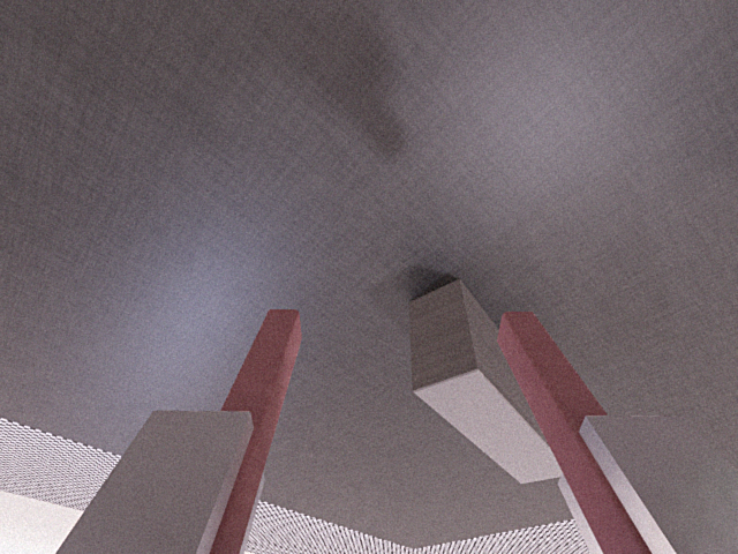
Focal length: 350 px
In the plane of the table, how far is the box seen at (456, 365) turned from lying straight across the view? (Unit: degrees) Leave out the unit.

53

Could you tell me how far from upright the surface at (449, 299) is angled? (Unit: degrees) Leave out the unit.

0

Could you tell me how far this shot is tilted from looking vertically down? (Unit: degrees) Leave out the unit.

41

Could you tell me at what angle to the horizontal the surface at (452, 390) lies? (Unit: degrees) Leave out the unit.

0

